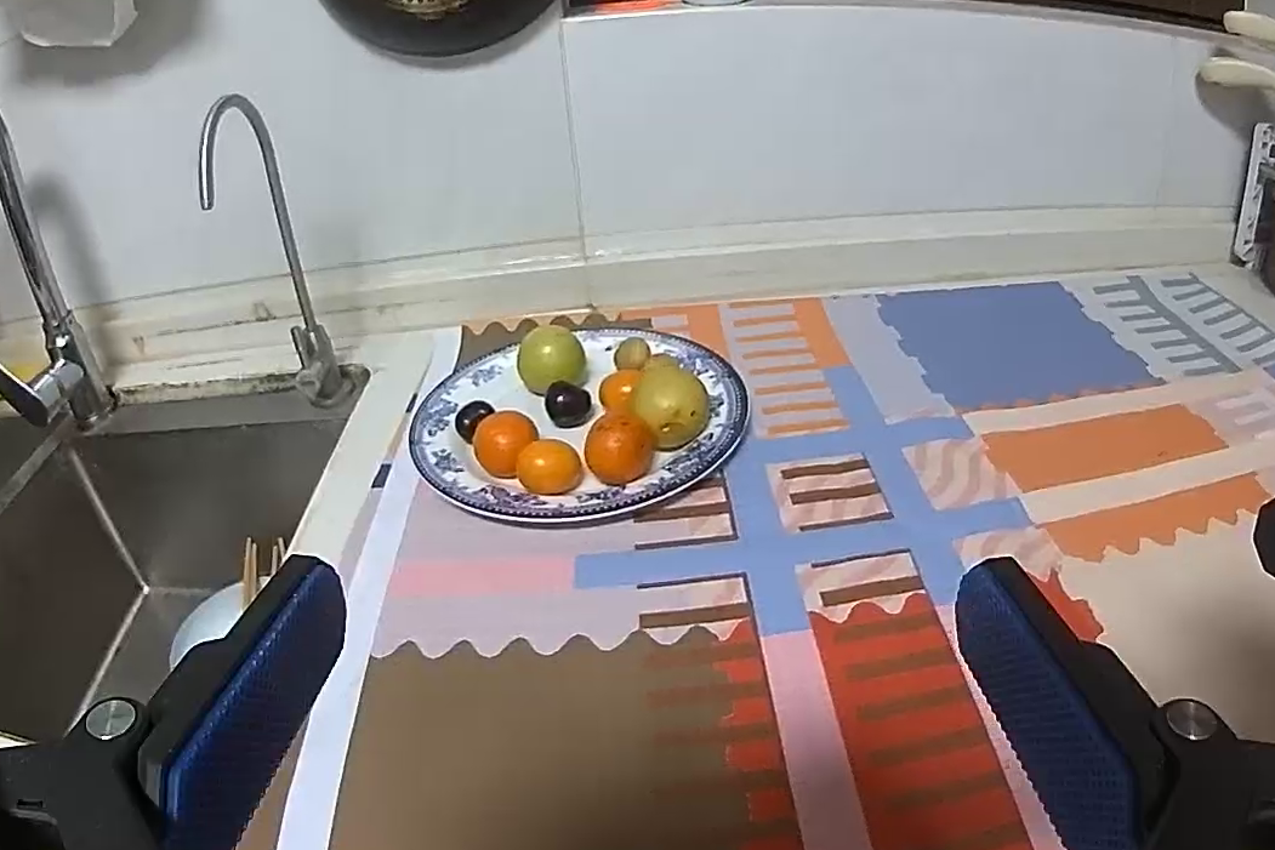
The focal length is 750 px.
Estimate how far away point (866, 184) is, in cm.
61.9
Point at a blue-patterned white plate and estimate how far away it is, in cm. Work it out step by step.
Position in the image: (439, 455)
Edges: (413, 460), (747, 394)
Apparent size = √((747 - 413)² + (460 - 394)²) = 340 px
Actual size ≈ 21.6 cm
Distance from the camera = focal length × actual size / apparent size = 750 × 21.6 / 340 = 47.6 cm
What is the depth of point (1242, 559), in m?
0.31
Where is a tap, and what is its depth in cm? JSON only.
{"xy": [68, 383], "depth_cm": 52.0}
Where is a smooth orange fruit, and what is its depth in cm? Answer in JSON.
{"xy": [507, 433], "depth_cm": 42.9}
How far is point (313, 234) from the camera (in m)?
0.61
